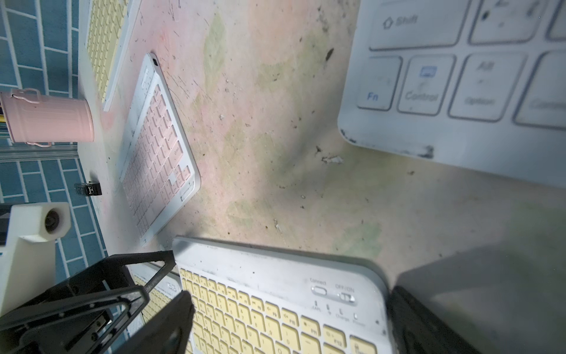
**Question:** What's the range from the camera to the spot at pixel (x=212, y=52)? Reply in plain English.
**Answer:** The camera is 15.4 cm from the spot at pixel (x=212, y=52).

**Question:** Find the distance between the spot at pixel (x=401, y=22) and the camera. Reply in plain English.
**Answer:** The camera is 7.6 cm from the spot at pixel (x=401, y=22).

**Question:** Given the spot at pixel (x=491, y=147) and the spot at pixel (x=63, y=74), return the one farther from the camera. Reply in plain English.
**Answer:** The spot at pixel (x=63, y=74), it's more distant.

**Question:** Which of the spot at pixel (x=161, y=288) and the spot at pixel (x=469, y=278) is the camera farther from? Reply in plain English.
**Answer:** The spot at pixel (x=161, y=288) is farther.

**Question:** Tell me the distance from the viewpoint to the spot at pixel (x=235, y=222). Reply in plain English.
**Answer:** Roughly 16.9 cm from the viewpoint.

